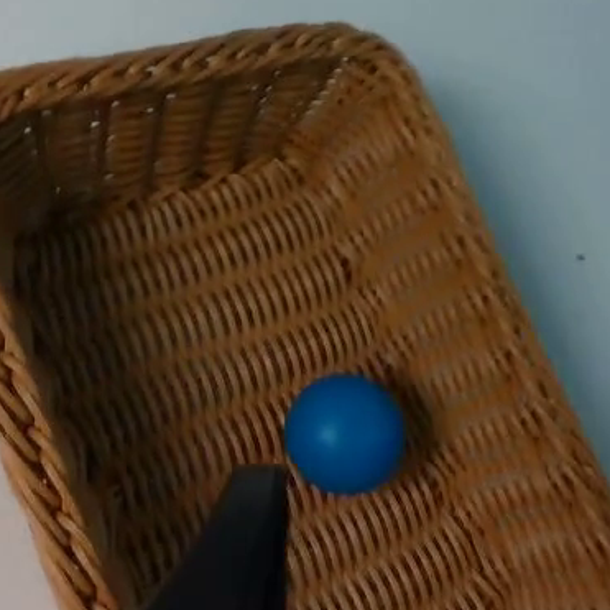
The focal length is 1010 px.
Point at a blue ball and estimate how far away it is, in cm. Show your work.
Position in the image: (346, 433)
Endpoints: (344, 375), (344, 494)
Span in the image = 494 − 375 = 119 px
Physical span ≈ 4.3 cm
Distance from the camera = focal length × physical span ÷ span in the image = 1010 × 4.3 ÷ 119 = 36.5 cm
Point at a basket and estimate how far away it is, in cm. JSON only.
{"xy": [176, 234], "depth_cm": 40.3}
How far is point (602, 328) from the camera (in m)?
0.495
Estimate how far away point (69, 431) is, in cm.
35.8
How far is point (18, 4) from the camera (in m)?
0.418
